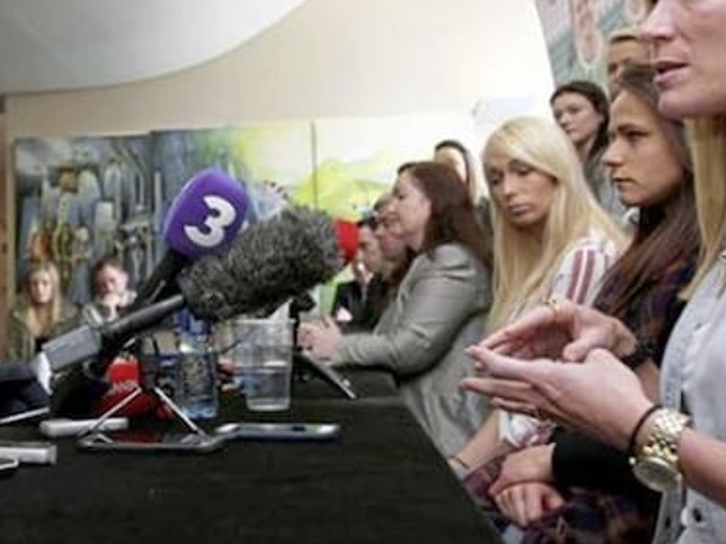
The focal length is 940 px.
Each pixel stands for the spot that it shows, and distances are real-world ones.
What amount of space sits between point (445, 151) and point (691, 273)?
2.40 m

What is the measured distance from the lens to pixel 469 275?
7.21 feet

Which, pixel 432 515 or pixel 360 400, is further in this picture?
pixel 360 400

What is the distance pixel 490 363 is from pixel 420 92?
458 cm

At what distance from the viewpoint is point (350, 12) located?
535 centimetres

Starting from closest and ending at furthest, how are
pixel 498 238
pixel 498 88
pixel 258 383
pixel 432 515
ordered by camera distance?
pixel 432 515 → pixel 258 383 → pixel 498 238 → pixel 498 88

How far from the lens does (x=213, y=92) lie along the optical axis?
17.8 feet

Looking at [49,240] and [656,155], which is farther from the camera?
[49,240]

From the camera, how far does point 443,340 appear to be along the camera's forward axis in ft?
7.11

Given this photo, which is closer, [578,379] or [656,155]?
[578,379]

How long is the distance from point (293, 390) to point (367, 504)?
0.94 m

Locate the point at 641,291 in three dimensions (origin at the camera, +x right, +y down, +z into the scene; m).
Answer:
(0.37, 0.03, 1.37)

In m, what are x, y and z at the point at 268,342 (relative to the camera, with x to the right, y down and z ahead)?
(-0.14, 0.10, 1.36)

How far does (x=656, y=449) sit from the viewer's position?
822 millimetres

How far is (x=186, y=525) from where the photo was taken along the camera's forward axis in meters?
0.65

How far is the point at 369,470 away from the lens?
86 centimetres

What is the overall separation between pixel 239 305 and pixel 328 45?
175 inches

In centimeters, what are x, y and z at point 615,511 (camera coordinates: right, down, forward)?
(32, 31, 130)

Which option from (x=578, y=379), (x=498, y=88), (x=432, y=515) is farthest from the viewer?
(x=498, y=88)

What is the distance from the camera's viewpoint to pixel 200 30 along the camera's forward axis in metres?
4.85

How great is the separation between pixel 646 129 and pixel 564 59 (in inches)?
94.8

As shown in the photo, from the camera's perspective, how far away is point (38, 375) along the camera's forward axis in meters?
3.35

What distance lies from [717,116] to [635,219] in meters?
0.67
